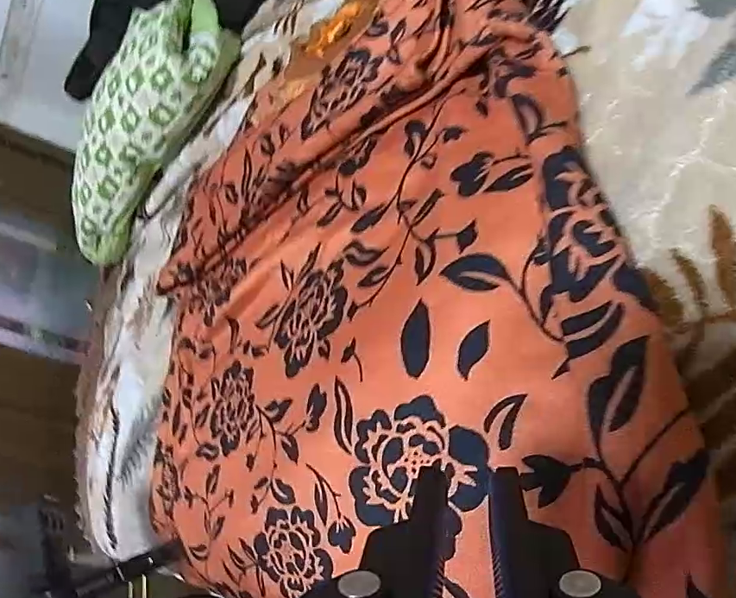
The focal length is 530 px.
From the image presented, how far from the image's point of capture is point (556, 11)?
0.258 meters

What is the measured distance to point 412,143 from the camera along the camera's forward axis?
1.016 feet

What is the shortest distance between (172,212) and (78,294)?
2.573 ft

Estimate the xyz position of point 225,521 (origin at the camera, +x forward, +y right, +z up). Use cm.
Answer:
(35.1, -10.8, -15.6)

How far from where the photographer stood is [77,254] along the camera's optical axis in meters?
1.371

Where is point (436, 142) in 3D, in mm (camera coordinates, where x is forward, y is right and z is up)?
(292, 37, 89)

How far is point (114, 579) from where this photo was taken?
0.350 m

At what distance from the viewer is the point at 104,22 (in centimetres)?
78.5

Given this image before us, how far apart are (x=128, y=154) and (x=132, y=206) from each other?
0.118m

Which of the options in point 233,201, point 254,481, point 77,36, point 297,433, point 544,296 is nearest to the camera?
point 544,296

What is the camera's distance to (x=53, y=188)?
1.349 m

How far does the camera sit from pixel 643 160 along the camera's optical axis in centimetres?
18.0

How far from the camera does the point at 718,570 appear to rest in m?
0.111

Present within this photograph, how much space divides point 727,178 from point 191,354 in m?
0.450

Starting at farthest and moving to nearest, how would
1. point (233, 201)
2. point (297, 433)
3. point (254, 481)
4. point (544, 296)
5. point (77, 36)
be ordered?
point (77, 36) > point (233, 201) > point (254, 481) > point (297, 433) > point (544, 296)

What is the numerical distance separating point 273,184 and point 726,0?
321mm

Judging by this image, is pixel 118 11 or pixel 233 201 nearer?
pixel 233 201

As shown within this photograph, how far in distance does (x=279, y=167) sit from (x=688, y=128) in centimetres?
28.5

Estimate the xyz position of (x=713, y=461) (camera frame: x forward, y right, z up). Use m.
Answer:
(0.130, 0.103, -0.048)

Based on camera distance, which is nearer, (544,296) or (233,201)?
(544,296)

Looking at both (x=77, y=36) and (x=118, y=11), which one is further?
(x=77, y=36)

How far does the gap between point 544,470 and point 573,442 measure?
1.6 cm

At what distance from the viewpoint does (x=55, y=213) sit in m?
1.341
